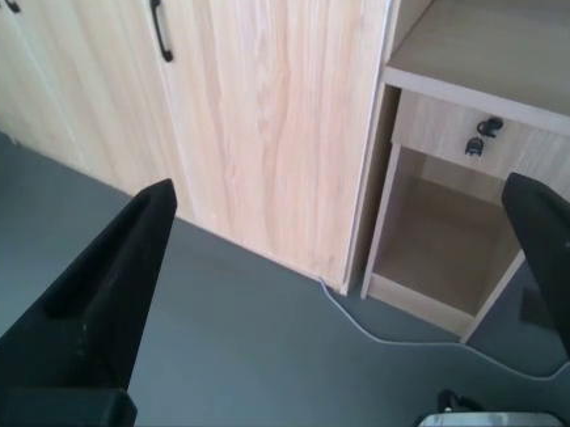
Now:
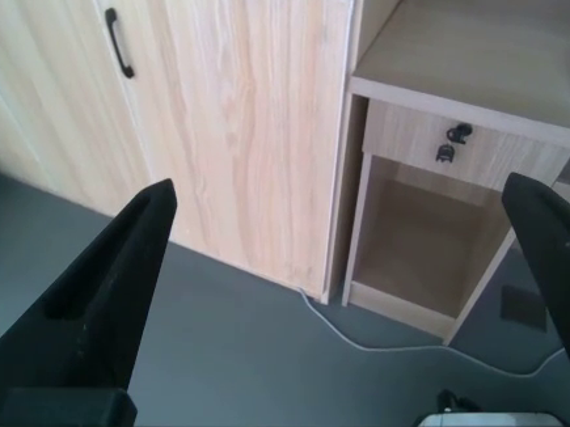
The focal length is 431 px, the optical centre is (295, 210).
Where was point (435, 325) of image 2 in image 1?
[453, 322]
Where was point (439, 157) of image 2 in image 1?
[468, 150]
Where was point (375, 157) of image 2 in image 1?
[403, 148]
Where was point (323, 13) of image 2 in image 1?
[361, 3]
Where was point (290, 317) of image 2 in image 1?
[309, 306]
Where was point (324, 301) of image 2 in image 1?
[343, 292]
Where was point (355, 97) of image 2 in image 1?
[388, 87]
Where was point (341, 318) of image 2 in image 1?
[359, 310]
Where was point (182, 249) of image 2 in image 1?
[207, 234]
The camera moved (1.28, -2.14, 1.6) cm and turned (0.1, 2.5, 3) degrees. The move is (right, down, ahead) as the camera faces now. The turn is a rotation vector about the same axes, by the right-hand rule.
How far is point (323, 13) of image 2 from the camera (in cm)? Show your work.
Same point in image 1: (361, 3)
Lens distortion: small
Without the rotation = (361, 3) rotated by (-0.1, -2.5, -3) degrees = (331, 2)
Parallax in y = 2 - 13 = -11 px
Pixels from centre = 2 - 210 = -208 px
Depth = (focal length * move down - pixels from centre * move ahead) / parallax = (431 * (-2.14) - (-208) * 1.6) / (-11) = (-922.34 - (-332.8)) / (-11) = -589.54 / (-11) = 53.6 cm
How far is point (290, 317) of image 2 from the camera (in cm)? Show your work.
Same point in image 1: (309, 306)
Lens distortion: small
Without the rotation = (309, 306) rotated by (-0.1, -2.5, -3) degrees = (295, 306)
Parallax in y = 306 - 317 = -11 px
Pixels from centre = 306 - 210 = 96 px
Depth = (focal length * move down - pixels from centre * move ahead) / parallax = (431 * (-2.14) - 96 * 1.6) / (-11) = (-922.34 - 153.6) / (-11) = -1075.94 / (-11) = 97.8 cm
